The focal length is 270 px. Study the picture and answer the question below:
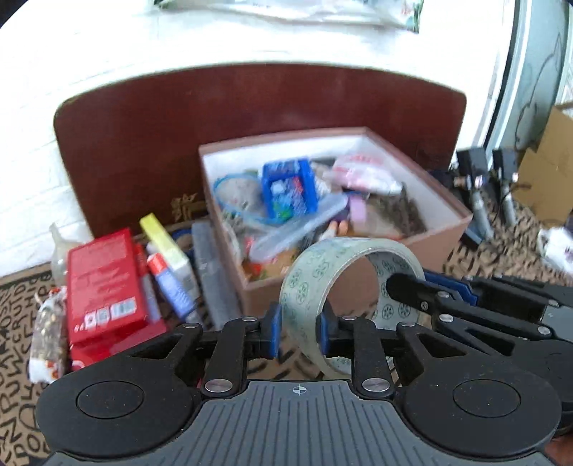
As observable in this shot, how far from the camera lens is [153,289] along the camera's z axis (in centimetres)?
31.5

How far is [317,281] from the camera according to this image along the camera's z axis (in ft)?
0.420

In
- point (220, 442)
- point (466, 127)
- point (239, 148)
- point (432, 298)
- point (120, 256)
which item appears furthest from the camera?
point (466, 127)

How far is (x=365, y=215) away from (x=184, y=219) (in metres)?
0.302

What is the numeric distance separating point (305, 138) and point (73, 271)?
0.395 meters

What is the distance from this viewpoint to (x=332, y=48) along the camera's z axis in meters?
0.364

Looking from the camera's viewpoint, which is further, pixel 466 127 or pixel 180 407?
pixel 466 127

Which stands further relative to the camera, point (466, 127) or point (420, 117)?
point (466, 127)

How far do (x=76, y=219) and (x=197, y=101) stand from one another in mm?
285

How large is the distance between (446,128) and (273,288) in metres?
0.619

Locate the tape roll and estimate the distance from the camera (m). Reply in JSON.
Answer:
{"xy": [353, 287], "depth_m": 0.271}

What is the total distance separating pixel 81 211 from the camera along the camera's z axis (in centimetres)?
33.0

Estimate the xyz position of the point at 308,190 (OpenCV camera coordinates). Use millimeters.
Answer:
(12, -57, 284)

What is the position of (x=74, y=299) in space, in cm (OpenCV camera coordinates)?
(-25.1, 6.3, 21.9)

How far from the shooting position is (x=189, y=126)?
338mm

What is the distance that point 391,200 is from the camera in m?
0.330

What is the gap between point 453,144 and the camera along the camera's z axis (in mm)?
606

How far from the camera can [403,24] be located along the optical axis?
31.6 centimetres
